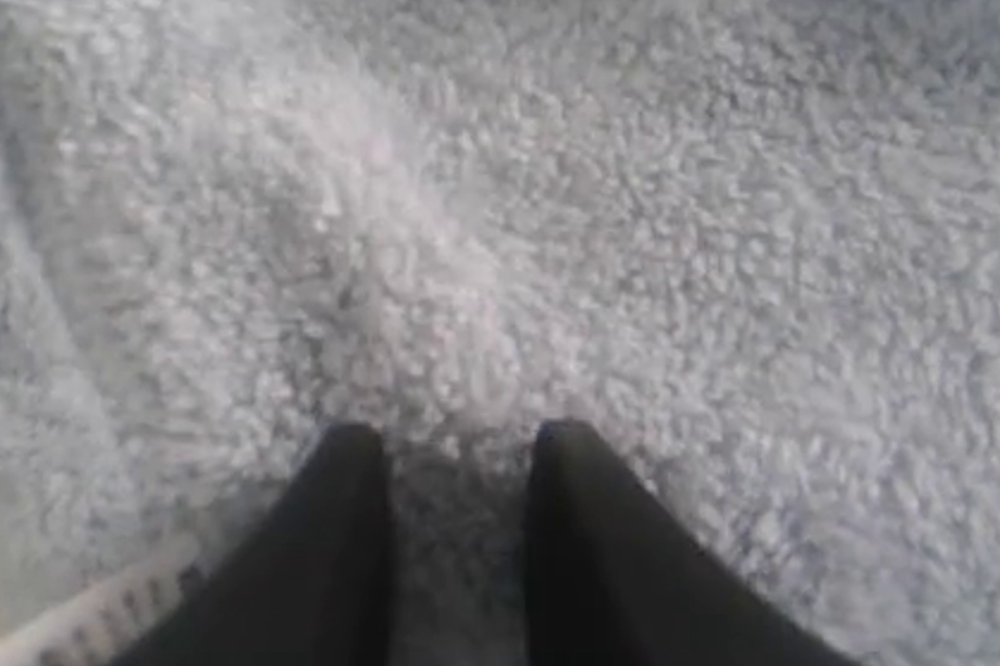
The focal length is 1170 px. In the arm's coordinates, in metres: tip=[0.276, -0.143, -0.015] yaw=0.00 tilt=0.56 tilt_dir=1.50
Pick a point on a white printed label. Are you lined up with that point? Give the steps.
White printed label: pixel (65, 643)
Going straight down, the gripper lands at: (467, 562)
Offset right in the image ≈ -0.041 m
Offset up in the image ≈ -0.008 m
Image right, in the arm's axes = (cos(yaw), sin(yaw)) = (cos(0.00), sin(0.00)) = (1.000, 0.000)
Image up, in the arm's axes = (-sin(yaw), cos(yaw)) = (0.000, 1.000)
Move = offset right · image right + offset up · image up = -0.041 · (1.000, 0.000) + (-0.008) · (0.000, 1.000) = (-0.041, -0.008) m
New position = tip + move = (0.276, -0.143) + (-0.041, -0.008) = (0.235, -0.151) m
Length of the move = √((-0.041)² + (-0.008)²) = 0.042 m
Lined up (within 0.02 m)? 0.042 ≥ 0.02, so no
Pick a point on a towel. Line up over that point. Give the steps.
Towel: pixel (729, 99)
Going straight down, the gripper lands at: (467, 562)
Offset right in the image ≈ 0.033 m
Offset up in the image ≈ 0.054 m
Image right, in the arm's axes = (cos(yaw), sin(yaw)) = (cos(0.00), sin(0.00)) = (1.000, 0.000)
Image up, in the arm's axes = (-sin(yaw), cos(yaw)) = (0.000, 1.000)
Move = offset right · image right + offset up · image up = 0.033 · (1.000, 0.000) + 0.054 · (0.000, 1.000) = (0.033, 0.054) m
New position = tip + move = (0.276, -0.143) + (0.033, 0.054) = (0.309, -0.089) m
Length of the move = √(0.033² + 0.054²) = 0.063 m
Lined up before the move (within 0.02 m)? 0.063 ≥ 0.02, so no
